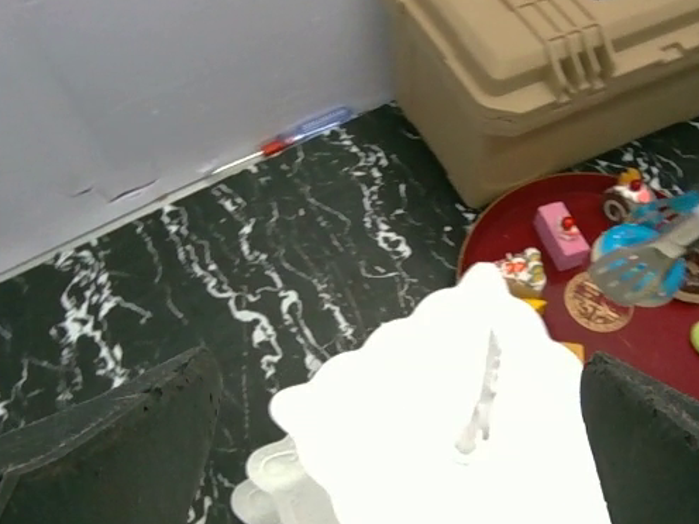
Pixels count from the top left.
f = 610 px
Measure the straight-line distance from the surface at [48, 262] to the surface at [620, 316]. Answer in millimeters. Reply in plain English.

Looks like 603 mm.

Compare the depth of the surface at [620, 316] and the surface at [171, 183]. Which is farther? Reply in plain English.

The surface at [171, 183] is deeper.

need distance the surface at [647, 261] to the surface at [171, 183]
Answer in millimeters. Reply in plain English.

Looks like 531 mm.

